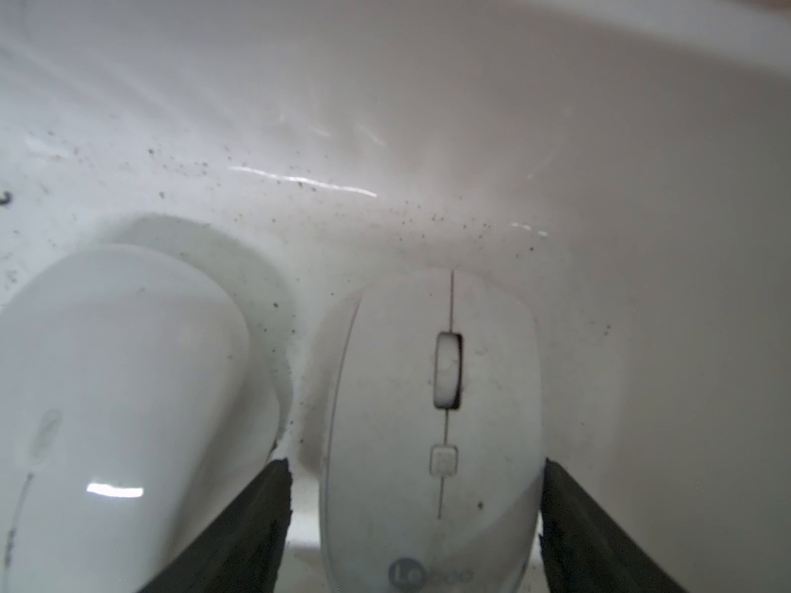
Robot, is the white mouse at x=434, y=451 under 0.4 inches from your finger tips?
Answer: No.
